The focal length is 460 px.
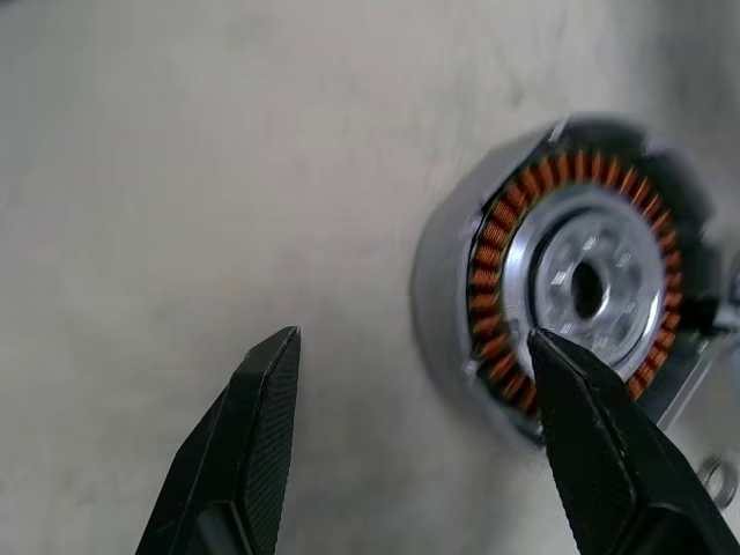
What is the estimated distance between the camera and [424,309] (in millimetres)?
118

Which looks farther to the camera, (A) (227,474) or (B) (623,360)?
(B) (623,360)

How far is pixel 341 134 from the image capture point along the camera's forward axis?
11.8cm

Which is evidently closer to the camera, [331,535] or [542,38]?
[331,535]

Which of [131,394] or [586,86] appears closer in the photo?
[131,394]

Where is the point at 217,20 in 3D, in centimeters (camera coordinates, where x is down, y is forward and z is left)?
(-6.2, 10.9, 3.5)

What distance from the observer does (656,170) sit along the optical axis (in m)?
0.131

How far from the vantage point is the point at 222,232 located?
0.344ft

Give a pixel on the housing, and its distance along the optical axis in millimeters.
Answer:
(579, 279), 124 millimeters

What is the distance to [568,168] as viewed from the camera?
12.1 centimetres

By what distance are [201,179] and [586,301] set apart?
0.103 meters

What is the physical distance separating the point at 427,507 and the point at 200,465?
2.73 inches

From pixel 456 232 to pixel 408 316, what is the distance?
0.024 metres

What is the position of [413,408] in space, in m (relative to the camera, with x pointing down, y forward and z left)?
(0.033, 0.116, -0.012)

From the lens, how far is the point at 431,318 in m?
0.117

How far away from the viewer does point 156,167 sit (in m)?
0.101

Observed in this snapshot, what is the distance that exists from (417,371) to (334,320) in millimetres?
26

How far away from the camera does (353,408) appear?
11.0cm
